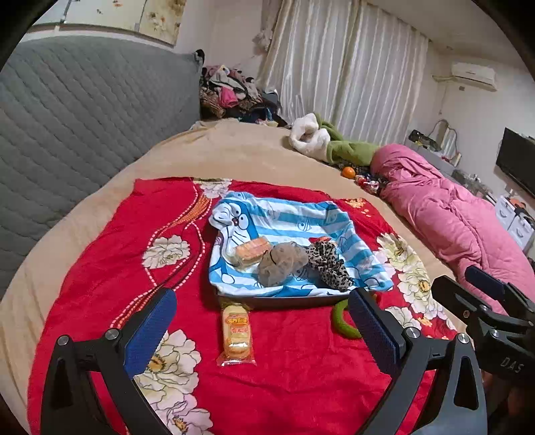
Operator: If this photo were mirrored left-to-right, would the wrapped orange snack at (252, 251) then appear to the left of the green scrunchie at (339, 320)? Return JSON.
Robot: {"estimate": "no"}
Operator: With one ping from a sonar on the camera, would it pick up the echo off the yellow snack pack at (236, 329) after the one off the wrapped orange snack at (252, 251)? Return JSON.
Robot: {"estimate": "no"}
